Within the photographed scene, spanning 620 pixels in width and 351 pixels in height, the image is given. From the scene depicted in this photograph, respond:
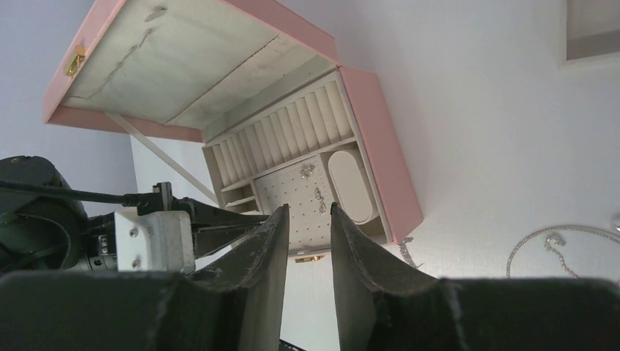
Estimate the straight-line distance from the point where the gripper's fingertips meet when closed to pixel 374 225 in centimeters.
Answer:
16.3

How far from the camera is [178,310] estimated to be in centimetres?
3.4

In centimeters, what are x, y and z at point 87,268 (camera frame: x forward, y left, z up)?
(26.0, 18.8, -7.7)

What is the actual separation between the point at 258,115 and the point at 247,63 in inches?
3.05

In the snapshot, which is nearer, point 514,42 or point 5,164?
point 5,164

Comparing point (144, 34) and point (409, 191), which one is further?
point (409, 191)

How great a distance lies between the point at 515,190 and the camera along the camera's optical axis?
0.290 metres

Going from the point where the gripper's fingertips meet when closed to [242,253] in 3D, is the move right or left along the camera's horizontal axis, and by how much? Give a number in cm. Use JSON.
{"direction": "left", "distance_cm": 1.8}

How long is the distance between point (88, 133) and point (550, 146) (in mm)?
808

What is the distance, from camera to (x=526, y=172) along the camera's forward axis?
11.13 inches

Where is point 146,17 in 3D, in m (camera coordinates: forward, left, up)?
(0.211, 0.113, 0.107)

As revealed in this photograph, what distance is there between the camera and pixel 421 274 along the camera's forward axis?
2.93 inches

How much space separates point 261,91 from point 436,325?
1.109 feet

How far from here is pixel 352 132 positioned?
29.5 cm

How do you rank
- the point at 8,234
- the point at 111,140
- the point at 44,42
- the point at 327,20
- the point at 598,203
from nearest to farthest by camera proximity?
1. the point at 8,234
2. the point at 598,203
3. the point at 327,20
4. the point at 44,42
5. the point at 111,140

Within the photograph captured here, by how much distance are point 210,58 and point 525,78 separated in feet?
0.902

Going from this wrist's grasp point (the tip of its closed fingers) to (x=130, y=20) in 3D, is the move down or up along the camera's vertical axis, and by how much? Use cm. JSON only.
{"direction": "up", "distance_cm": 12.2}

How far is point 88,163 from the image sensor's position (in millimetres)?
682

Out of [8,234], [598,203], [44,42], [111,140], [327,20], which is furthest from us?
[111,140]

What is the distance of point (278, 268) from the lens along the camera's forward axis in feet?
0.316

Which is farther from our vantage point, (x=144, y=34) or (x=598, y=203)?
(x=598, y=203)

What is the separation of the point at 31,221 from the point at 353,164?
247 millimetres

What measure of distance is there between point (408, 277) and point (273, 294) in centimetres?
3.8

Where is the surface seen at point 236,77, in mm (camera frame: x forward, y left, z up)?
(310, 75, 97)

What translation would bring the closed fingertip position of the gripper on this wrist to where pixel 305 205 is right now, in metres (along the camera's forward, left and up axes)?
(0.194, 0.006, -0.015)

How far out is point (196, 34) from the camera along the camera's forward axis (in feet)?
0.784

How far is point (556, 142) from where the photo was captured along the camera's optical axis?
267mm
